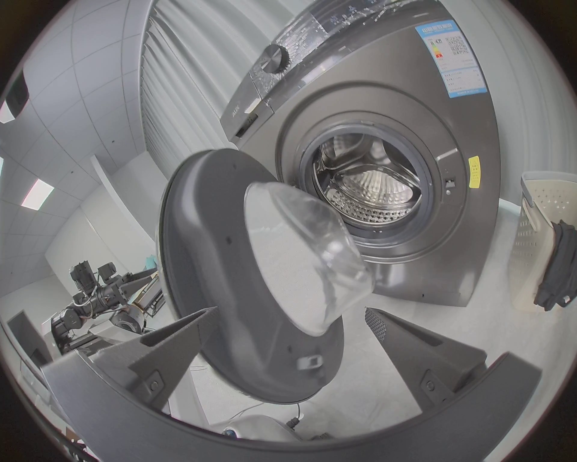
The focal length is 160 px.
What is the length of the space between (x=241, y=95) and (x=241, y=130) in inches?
4.06

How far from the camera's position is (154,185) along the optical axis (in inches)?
109.77

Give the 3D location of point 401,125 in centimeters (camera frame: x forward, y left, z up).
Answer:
(18.7, -18.2, 17.0)

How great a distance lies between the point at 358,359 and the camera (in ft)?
1.37

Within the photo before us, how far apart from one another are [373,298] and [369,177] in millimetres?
491

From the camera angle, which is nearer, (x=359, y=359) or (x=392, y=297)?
(x=359, y=359)

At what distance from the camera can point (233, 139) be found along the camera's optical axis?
1.399 ft

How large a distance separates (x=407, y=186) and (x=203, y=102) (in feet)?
5.00

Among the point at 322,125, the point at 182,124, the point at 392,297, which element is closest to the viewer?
the point at 322,125

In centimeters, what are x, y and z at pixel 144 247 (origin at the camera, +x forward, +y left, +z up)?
(225.8, 269.0, -31.9)

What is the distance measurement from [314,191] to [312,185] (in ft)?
0.07

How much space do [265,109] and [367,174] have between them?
45.1cm

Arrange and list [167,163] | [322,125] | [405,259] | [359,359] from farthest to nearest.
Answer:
1. [167,163]
2. [359,359]
3. [405,259]
4. [322,125]

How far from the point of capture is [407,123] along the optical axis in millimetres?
179

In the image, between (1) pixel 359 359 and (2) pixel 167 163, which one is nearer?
(1) pixel 359 359

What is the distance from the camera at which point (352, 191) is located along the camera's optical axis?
61.3cm

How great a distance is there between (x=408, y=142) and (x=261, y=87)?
30.8cm

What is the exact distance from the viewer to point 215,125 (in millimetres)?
1100

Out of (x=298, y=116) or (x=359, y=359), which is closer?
(x=298, y=116)

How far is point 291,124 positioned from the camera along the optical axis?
0.30m

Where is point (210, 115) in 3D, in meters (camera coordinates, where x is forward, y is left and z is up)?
(1.039, 0.650, 0.960)

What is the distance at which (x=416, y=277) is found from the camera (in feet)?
1.21

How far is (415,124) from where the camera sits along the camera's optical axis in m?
0.17
